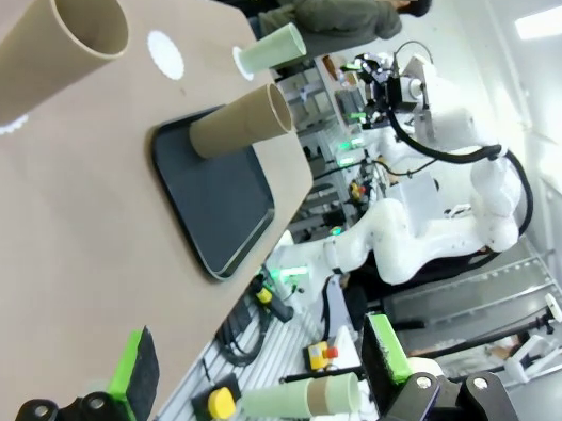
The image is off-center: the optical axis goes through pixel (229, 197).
Identify the green cup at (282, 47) and give its position relative to the camera as x, y, z in mm, using the axes x forward, y right, z down.
(841, 118, -344)
